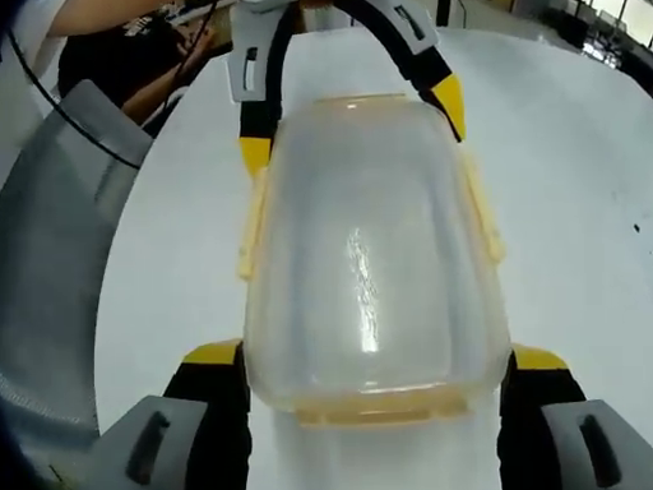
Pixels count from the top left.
The range from the camera to the point at (305, 306) is 0.099 metres.
The camera is separated from the point at (402, 188) by 0.115 metres.
The range from the camera to the point at (186, 211) is 0.241 metres.
Between the point at (287, 147) and the point at (360, 400), the one lying at greater depth is the point at (287, 147).
Between the point at (531, 241) and the point at (314, 350), the one that lies farther from the camera is the point at (531, 241).
